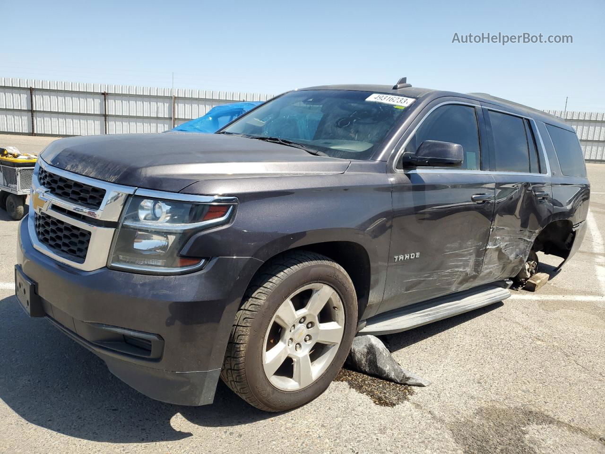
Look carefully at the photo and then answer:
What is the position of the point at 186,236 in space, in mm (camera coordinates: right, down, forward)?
(-521, 41, 2225)

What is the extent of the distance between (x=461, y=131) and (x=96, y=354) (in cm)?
294

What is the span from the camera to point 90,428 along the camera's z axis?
8.22 feet

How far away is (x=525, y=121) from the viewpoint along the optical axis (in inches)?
184

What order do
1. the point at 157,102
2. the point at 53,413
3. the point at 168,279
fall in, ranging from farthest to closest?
the point at 157,102 > the point at 53,413 > the point at 168,279

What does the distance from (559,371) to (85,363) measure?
330 cm

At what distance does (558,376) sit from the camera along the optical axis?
11.6ft

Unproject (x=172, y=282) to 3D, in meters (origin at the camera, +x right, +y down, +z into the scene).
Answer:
(-0.58, 0.24, 2.21)

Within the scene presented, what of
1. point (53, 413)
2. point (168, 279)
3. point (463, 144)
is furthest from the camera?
point (463, 144)

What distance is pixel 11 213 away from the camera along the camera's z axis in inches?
270

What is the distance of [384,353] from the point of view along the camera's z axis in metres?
3.22

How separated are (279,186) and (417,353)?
76.3 inches

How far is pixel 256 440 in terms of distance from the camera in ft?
8.27

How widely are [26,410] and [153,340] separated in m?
0.97

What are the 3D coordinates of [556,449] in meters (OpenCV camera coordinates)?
(1.36, 1.19, 2.66)

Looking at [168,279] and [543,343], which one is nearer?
[168,279]

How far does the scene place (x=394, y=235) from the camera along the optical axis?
3.08 meters

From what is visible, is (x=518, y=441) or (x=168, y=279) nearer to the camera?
(x=168, y=279)

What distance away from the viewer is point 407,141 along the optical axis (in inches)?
128

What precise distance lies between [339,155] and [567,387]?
2225 millimetres

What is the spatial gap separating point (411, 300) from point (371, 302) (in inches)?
19.6

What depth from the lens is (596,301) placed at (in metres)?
5.32

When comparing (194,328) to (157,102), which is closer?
(194,328)
